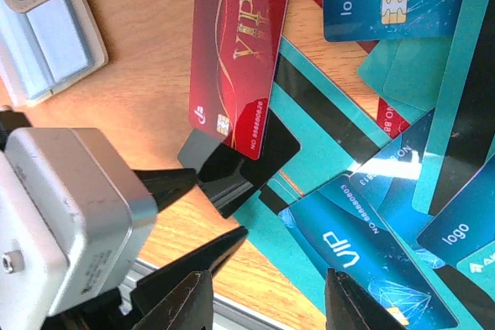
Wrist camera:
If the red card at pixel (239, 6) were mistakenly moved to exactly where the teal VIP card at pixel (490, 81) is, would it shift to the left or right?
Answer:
right
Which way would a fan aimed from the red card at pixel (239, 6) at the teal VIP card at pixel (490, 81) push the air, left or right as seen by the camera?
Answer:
right
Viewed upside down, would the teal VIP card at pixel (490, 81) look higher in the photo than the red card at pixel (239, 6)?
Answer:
yes
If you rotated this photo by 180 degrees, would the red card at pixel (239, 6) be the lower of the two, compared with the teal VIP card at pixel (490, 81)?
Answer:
yes
